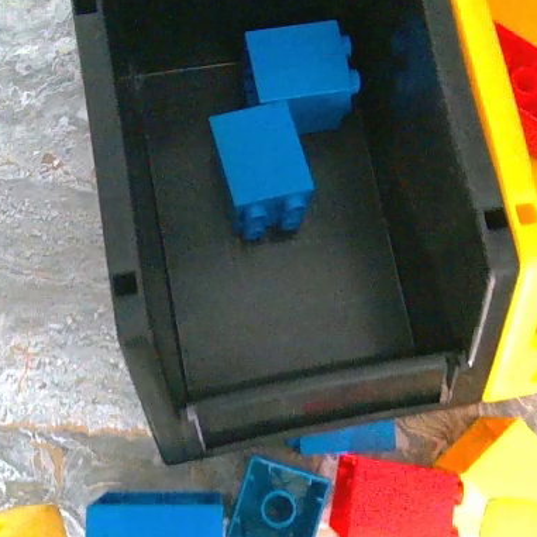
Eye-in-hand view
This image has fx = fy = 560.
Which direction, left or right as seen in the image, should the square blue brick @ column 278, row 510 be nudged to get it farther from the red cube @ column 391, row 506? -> Left
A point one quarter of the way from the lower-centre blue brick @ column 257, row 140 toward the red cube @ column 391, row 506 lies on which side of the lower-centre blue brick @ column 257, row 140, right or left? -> Right
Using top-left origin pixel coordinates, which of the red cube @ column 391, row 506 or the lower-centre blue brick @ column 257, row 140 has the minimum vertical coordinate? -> The lower-centre blue brick
